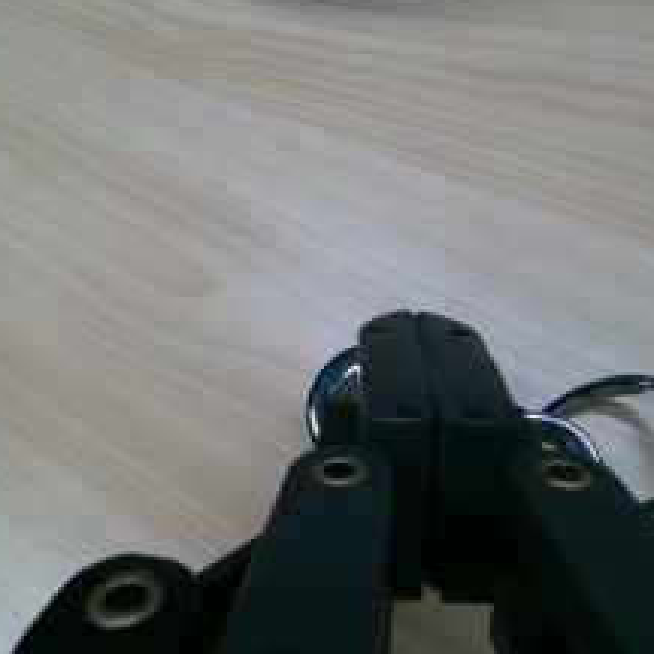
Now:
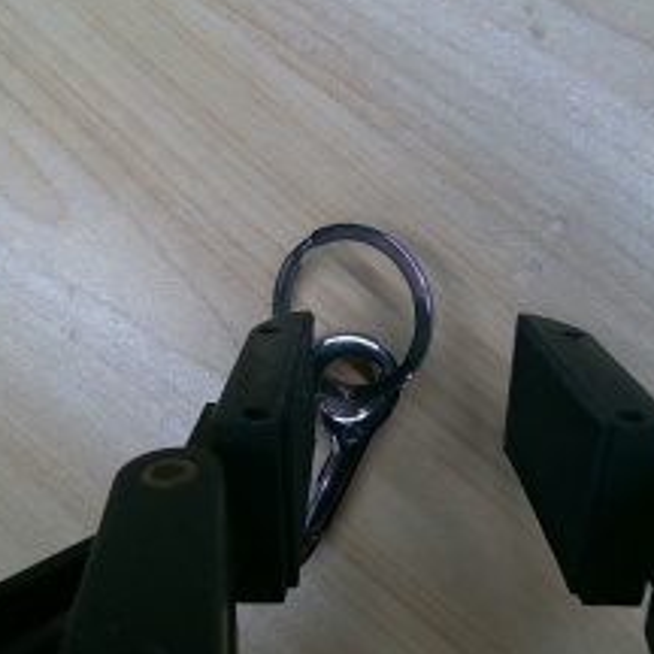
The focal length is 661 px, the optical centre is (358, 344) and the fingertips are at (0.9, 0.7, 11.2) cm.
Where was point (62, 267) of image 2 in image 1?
[215, 332]
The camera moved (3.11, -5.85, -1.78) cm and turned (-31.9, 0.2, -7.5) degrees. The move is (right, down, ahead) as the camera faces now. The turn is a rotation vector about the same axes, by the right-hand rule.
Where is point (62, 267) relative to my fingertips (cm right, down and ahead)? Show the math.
Match in image 1: (215, 332)
Lens distortion: small
With the camera's turn undone = (215, 332) rotated by (31.9, -0.2, 7.5) degrees = (215, -108)
Shift in y = -108 - 267 = -375 px
Pixels from centre = -108 - 344 = -452 px
Depth = (focal length * move down - pixels from centre * move ahead) / shift = (661 * (-5.85) - (-452) * (-1.78)) / (-375) = (-3866.85 - 804.56) / (-375) = -4671.41 / (-375) = 12.5 cm
Right of the camera = (x - centre x) * depth / focal length = (62 - 358) * 12.5 / 661 = -5.6 cm
Down from the camera = (y - centre y) * depth / focal length = (267 - 344) * 12.5 / 661 = -1.5 cm
Offset = (right, down, depth) - fingertips = (-5.6, -1.5, 12.5) - (0.9, 0.7, 11.2) = (-6.5, -2.2, 1.3) cm
Would the fingertips close on that exact spot? no
